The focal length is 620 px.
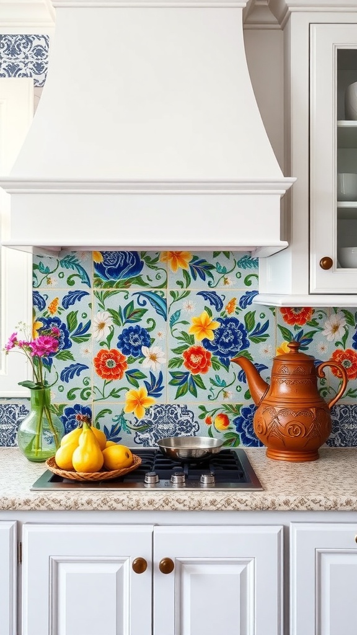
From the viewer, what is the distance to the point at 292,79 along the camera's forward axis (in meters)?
1.86

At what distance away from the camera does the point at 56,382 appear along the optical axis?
2186 mm

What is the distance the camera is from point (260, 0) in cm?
194

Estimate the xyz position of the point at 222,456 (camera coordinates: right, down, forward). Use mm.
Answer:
(144, 453, 2029)

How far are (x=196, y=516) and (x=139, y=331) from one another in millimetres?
751

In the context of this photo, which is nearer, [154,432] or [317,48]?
[317,48]

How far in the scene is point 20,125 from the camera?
2156mm

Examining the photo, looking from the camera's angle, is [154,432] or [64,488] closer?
[64,488]

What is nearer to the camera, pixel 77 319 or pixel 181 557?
pixel 181 557

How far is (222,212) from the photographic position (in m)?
1.73

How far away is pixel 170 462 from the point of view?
1.96m

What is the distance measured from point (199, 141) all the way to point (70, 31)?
0.51m

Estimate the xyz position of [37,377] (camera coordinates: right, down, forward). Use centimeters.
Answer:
(-46, 20, 203)

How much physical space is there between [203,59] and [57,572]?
1.47 m

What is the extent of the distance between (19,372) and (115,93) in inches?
39.3

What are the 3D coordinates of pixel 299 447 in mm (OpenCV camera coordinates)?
(372, 400, 1923)

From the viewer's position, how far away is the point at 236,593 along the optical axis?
159 centimetres

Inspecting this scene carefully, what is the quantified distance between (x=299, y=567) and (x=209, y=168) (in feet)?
3.58

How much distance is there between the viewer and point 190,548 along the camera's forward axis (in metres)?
1.60

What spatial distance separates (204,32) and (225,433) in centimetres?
129

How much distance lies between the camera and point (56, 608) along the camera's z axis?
1.61 meters
